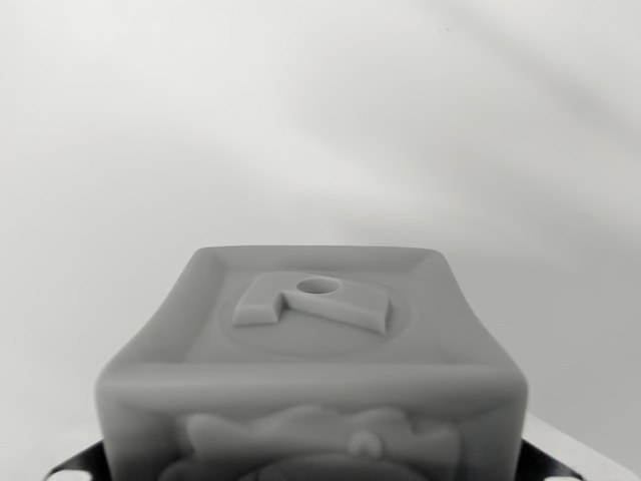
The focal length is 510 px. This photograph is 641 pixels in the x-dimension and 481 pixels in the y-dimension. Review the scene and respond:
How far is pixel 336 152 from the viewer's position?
18.1 cm

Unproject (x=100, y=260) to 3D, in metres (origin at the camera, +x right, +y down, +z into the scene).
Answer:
(-0.086, 0.007, 0.192)

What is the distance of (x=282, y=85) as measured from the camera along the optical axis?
0.572 ft

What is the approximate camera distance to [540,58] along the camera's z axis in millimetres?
172

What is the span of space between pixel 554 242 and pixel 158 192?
14.7 cm

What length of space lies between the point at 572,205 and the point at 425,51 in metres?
0.08

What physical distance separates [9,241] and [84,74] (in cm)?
6.9

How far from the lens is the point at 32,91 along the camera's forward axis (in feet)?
0.57

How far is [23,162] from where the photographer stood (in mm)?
181

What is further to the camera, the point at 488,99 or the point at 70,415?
the point at 70,415

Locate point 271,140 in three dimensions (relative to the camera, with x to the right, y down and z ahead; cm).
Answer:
(-2.0, -3.6, 18.0)

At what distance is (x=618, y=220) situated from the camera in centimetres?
18.8

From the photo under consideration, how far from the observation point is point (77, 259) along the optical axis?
19.2cm

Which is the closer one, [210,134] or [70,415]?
[210,134]

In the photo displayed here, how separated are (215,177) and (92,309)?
0.236ft

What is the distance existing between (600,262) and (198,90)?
160 millimetres

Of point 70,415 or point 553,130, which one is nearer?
point 553,130

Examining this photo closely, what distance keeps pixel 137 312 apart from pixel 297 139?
9.2 cm

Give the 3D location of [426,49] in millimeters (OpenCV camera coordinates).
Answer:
(33, -65, 171)

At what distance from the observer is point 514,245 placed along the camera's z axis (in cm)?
19.1

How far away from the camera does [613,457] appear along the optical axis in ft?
0.71
